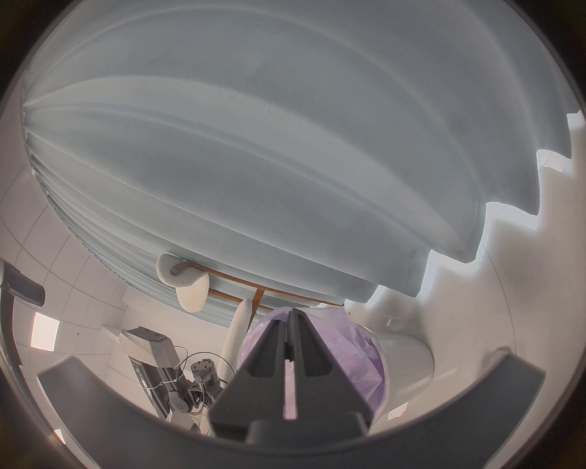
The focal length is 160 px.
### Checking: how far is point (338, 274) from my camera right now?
Along the camera's viewing axis, point (338, 274) is 474 millimetres out.

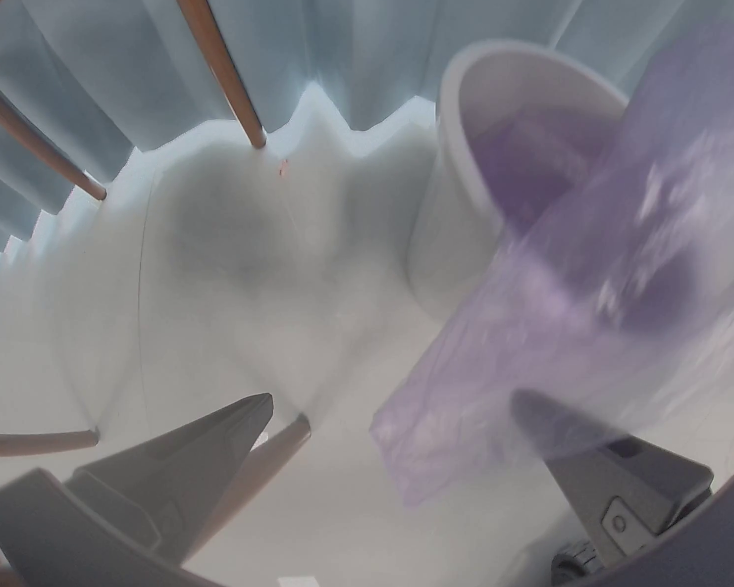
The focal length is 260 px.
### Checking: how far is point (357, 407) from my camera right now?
Along the camera's viewing axis, point (357, 407) is 302 millimetres out.

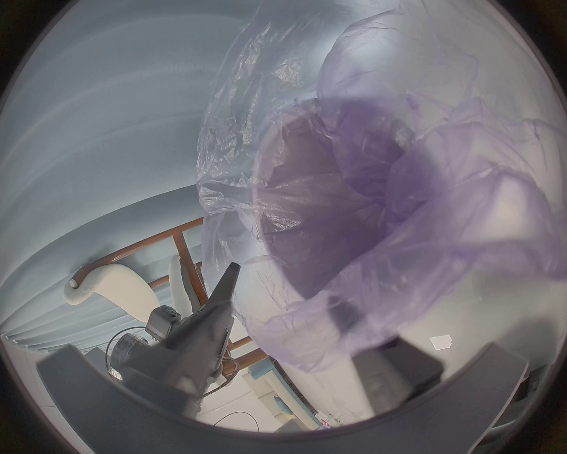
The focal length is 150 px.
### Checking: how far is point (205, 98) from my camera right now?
Along the camera's viewing axis, point (205, 98) is 223 millimetres out.

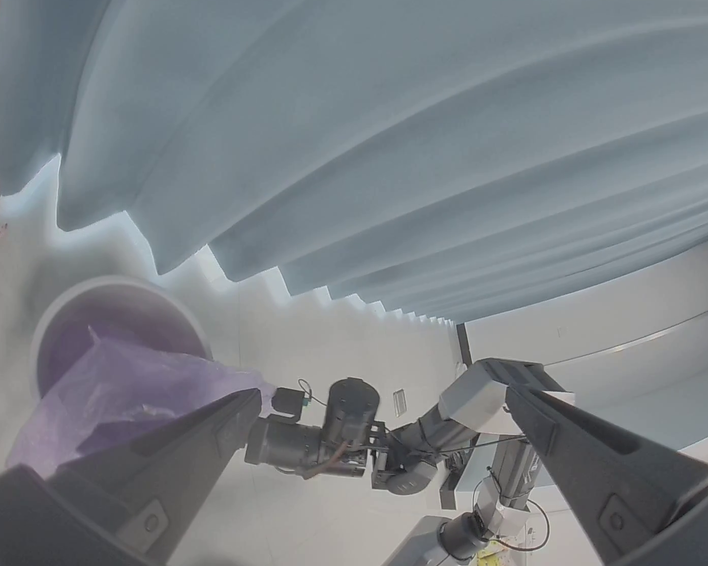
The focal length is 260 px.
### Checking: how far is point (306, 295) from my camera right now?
Along the camera's viewing axis, point (306, 295) is 874 millimetres out.

